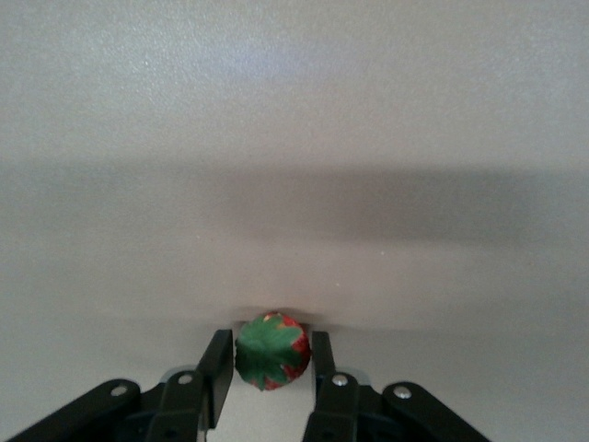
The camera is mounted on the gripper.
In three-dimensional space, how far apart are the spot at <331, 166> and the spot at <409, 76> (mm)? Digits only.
44
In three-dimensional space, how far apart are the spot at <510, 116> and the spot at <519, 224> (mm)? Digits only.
44
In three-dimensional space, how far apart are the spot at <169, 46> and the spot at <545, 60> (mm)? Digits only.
140
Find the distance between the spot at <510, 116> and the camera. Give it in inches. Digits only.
5.3
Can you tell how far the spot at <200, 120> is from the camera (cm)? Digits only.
14.2
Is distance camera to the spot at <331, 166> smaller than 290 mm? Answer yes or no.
Yes
